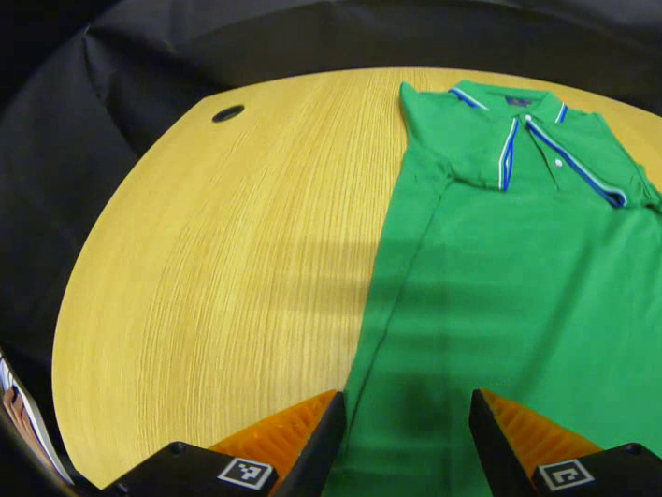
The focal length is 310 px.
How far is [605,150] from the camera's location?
22.0 centimetres

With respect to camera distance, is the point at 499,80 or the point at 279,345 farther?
the point at 499,80

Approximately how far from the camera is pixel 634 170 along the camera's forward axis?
7.62 inches

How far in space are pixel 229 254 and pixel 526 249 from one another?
0.233 metres

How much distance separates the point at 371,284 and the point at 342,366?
6.4cm

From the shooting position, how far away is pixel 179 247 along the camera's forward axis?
0.265 m

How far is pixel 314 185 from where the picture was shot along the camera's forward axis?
269mm

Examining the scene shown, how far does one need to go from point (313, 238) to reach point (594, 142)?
1.109 ft

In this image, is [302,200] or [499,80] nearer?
[302,200]

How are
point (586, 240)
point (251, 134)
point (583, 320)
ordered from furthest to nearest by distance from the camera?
point (251, 134) > point (586, 240) > point (583, 320)

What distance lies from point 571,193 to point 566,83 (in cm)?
39.7

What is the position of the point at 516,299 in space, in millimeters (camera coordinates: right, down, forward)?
(119, 36, 163)

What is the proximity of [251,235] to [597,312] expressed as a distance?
27.6 centimetres

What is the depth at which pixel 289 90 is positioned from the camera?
1.440ft

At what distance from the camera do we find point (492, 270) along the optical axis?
0.590 ft

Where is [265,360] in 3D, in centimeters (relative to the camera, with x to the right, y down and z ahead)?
(-4.7, 8.0, 18.1)

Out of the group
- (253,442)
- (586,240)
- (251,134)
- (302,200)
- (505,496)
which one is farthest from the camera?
(251,134)

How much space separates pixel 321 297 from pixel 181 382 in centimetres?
13.3

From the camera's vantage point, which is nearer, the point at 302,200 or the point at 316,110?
the point at 302,200

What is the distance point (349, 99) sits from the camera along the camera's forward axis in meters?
0.376

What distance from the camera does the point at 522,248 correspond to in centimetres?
18.4

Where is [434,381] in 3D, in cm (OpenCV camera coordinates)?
(5.6, 8.6, 14.8)

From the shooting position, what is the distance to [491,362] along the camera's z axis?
14.5 cm
